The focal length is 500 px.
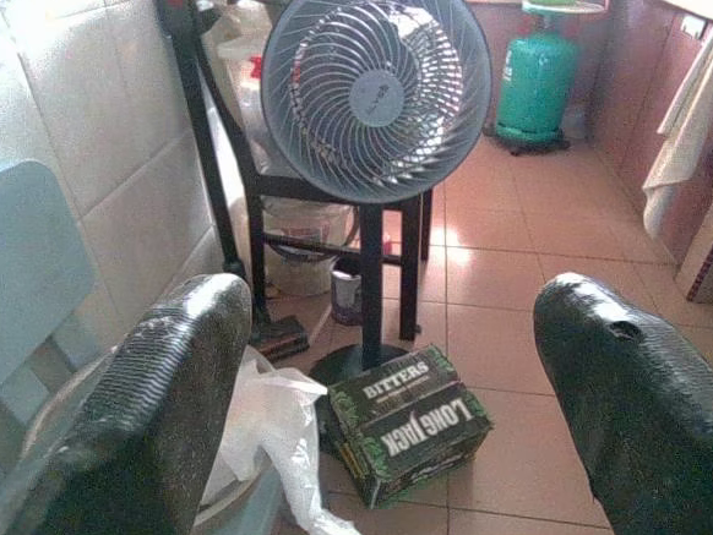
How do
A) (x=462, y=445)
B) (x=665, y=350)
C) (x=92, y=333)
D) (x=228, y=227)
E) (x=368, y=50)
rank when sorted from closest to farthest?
(x=665, y=350) → (x=368, y=50) → (x=92, y=333) → (x=462, y=445) → (x=228, y=227)

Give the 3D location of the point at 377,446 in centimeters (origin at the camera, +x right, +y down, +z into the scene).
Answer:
(3.3, 27.9, 77.5)

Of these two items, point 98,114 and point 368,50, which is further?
point 98,114

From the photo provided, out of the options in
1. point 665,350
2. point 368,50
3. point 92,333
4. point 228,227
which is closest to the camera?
point 665,350

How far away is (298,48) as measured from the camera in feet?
1.637

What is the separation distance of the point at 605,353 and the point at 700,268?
135.7cm

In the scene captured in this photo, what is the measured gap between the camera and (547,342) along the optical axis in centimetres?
9.2

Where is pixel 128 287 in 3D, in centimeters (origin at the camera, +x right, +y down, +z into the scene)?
(-35.3, 3.0, 77.0)

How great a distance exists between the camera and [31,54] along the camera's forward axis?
56.1 centimetres

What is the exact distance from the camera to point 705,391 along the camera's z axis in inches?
2.39

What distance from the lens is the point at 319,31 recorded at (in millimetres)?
494

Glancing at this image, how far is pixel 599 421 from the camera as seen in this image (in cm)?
7.3

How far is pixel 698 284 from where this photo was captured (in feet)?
3.913

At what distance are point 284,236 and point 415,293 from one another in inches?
11.79

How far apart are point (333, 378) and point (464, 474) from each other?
29.7 centimetres

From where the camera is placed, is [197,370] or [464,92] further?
[464,92]

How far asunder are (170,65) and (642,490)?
36.03 inches

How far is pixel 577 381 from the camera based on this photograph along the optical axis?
7.9 cm

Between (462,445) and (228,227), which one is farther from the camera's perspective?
(228,227)

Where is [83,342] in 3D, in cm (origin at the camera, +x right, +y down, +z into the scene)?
(-33.7, 9.2, 61.6)

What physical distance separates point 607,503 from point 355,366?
92.8cm

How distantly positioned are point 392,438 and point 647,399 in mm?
759

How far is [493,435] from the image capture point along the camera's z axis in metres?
0.932
